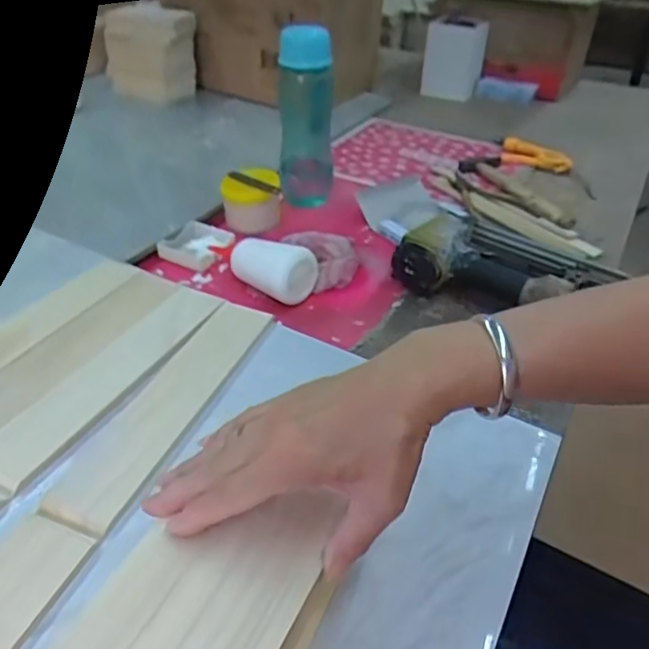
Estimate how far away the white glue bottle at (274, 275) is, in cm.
66.3
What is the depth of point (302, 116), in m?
0.75
